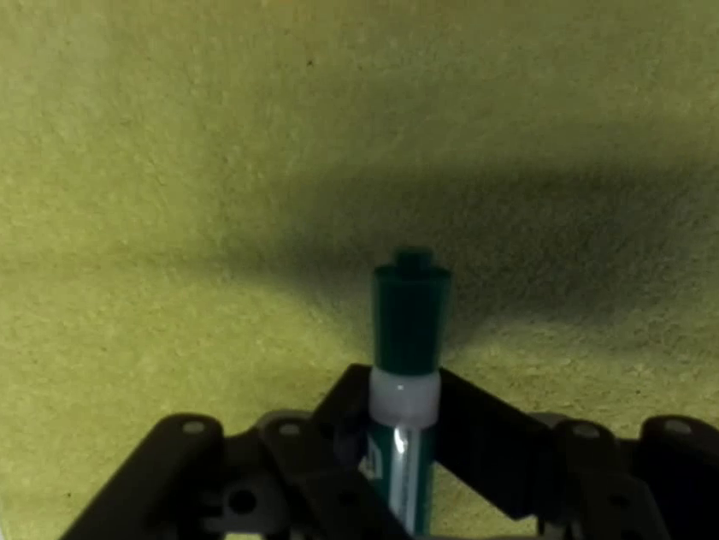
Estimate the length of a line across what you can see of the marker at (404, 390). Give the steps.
Real span: about 1.6 cm
Edges: (370, 388), (439, 394)
Span in the image = sqrt((439 - 370)^2 + (394 - 388)^2) = 69 px
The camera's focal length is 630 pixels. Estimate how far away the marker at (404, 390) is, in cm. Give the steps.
Depth = focal length * real span / span in the image = 630 * 1.6 / 69 = 14.6 cm
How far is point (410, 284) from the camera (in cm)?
13.9
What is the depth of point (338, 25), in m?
0.168
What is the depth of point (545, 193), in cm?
17.4
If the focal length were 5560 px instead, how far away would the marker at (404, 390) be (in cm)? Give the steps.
Depth = focal length * real span / span in the image = 5560 * 1.6 / 69 = 128.9 cm
